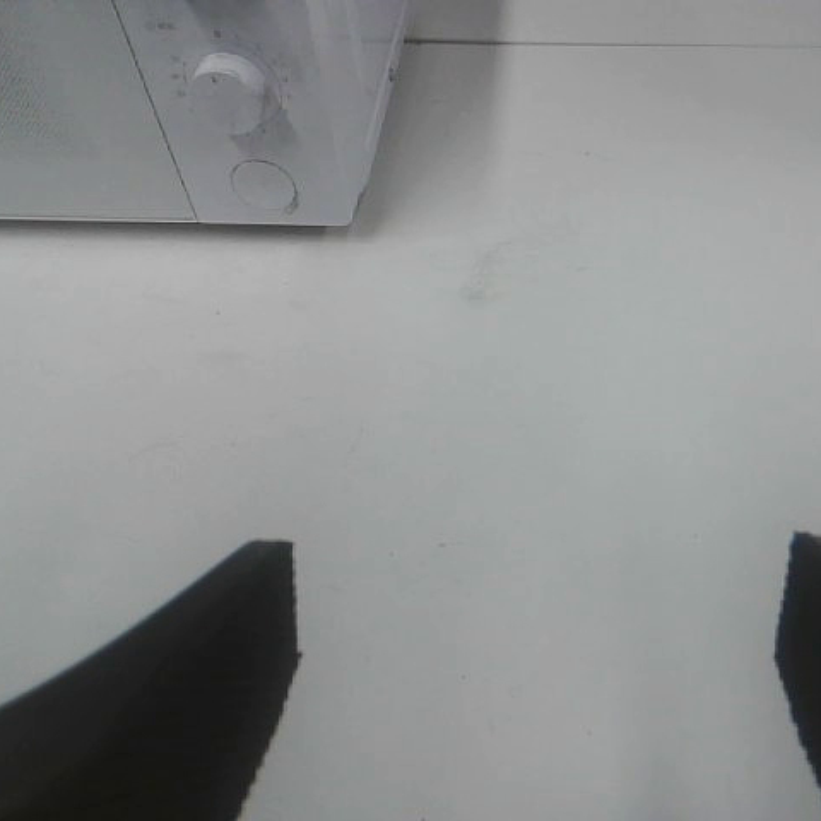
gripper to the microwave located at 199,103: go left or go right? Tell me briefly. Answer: That's left.
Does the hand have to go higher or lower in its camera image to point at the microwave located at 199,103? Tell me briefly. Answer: Up in the wrist-cam view.
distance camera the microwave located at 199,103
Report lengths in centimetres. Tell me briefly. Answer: Close to 43.5 cm.
